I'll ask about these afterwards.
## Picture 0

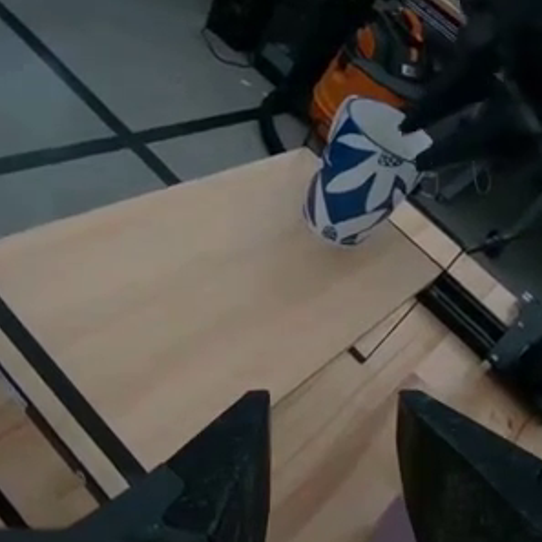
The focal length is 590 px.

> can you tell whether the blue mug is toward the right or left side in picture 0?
right
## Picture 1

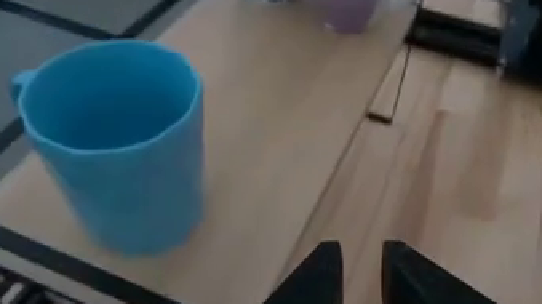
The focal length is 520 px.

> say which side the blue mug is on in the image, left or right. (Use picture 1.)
left
